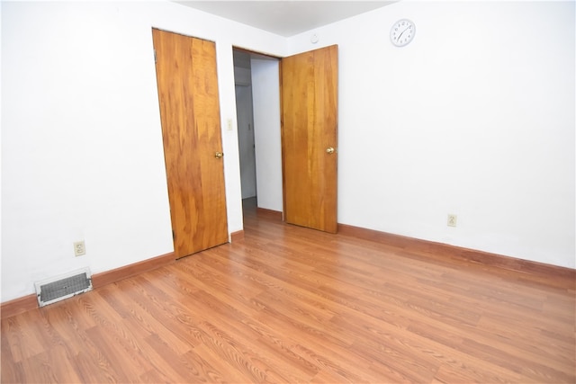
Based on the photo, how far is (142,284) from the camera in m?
2.36

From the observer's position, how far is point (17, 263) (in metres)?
1.98

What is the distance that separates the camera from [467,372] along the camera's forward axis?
4.66 ft

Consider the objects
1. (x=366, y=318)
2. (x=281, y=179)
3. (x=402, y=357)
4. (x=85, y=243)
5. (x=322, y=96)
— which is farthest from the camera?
(x=281, y=179)

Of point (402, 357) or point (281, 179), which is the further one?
point (281, 179)

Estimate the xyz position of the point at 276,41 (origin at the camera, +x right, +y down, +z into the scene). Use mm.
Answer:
(-132, -1758, 3531)

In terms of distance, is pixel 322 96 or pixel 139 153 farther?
pixel 322 96

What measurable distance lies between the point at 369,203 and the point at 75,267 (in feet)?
8.73

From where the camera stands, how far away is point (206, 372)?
147 centimetres

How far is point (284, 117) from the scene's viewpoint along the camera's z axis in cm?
370

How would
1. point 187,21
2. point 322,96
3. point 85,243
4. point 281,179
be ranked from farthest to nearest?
1. point 281,179
2. point 322,96
3. point 187,21
4. point 85,243

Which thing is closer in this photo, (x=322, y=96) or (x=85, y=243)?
(x=85, y=243)

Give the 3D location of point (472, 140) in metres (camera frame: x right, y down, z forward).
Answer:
(1.52, -0.42, 2.48)

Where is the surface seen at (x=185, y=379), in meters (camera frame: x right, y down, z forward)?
(-0.48, 0.89, 1.43)

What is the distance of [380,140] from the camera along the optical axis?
302 cm

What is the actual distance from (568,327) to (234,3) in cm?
329

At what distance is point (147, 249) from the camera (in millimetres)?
2609

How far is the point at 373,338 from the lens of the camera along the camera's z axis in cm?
167

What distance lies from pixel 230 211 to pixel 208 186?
0.39 m

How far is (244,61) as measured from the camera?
4.56 meters

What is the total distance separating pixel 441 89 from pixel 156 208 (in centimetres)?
267

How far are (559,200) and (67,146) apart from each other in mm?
3531

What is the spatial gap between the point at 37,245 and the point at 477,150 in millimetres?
3352
